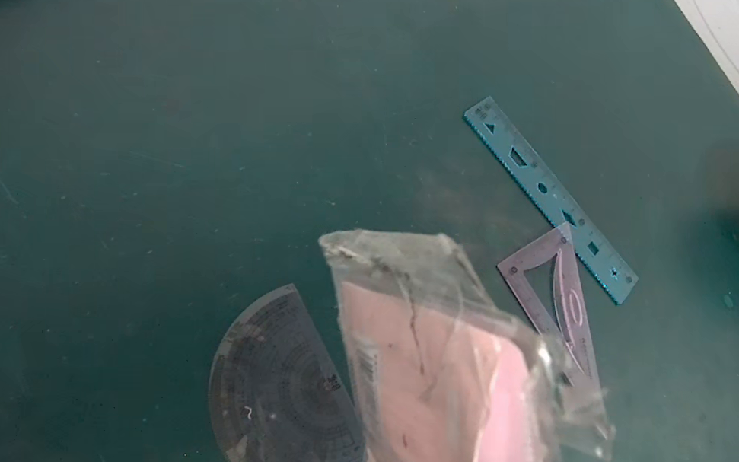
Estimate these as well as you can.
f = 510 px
**Question:** I'm trying to figure out if the surface at (581, 294) or the surface at (62, 450) is closer to the camera. Which?
A) the surface at (62, 450)
B) the surface at (581, 294)
**Answer:** A

**Question:** I'm trying to figure out if the surface at (19, 371) or the surface at (555, 139) is closer to the camera. Which?
A) the surface at (555, 139)
B) the surface at (19, 371)
**Answer:** B

**Question:** I'm trying to figure out if the surface at (672, 249) or the surface at (451, 215) is closer to the camera. Which?
A) the surface at (672, 249)
B) the surface at (451, 215)
**Answer:** B

**Question:** camera to the surface at (718, 392) distance pls
A) 32.2 inches
B) 12.1 inches
C) 19.7 inches
**Answer:** B

**Question:** So how far is the surface at (718, 392) from the surface at (555, 139)?
A) 7.9 inches
B) 26.3 inches
C) 14.4 inches
**Answer:** A

**Question:** what's the real distance the surface at (581, 294) to the surface at (19, 371)
A) 10.9 inches
B) 3.8 inches
C) 2.2 inches
D) 6.4 inches
**Answer:** A

